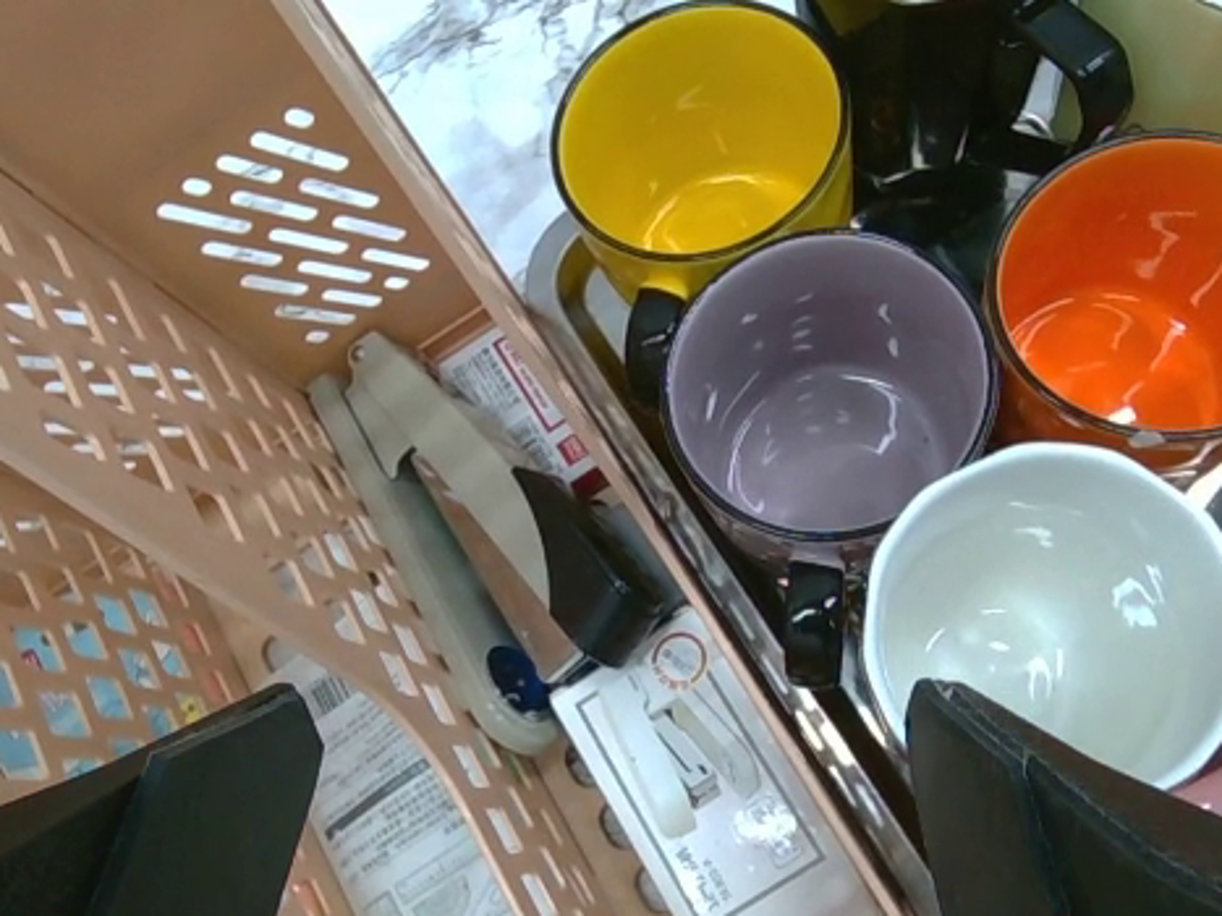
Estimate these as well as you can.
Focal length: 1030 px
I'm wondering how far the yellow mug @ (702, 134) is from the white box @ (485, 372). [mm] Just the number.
111

